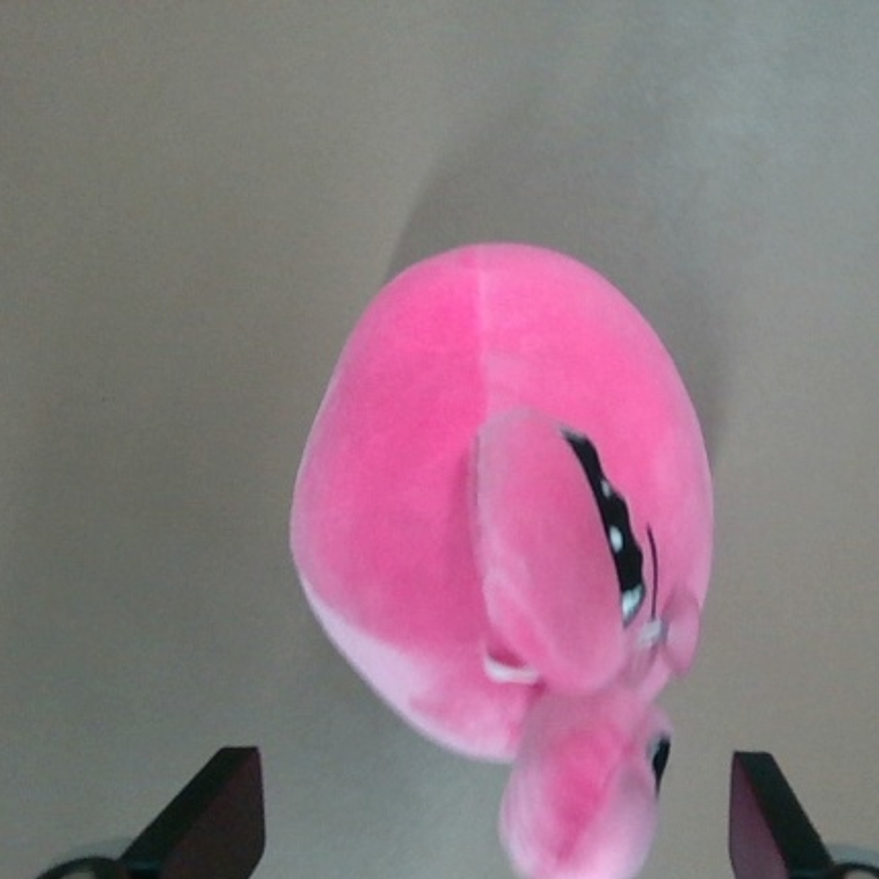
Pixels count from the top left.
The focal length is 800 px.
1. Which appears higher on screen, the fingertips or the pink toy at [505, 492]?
The pink toy at [505, 492]
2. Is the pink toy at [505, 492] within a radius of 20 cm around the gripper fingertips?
Yes
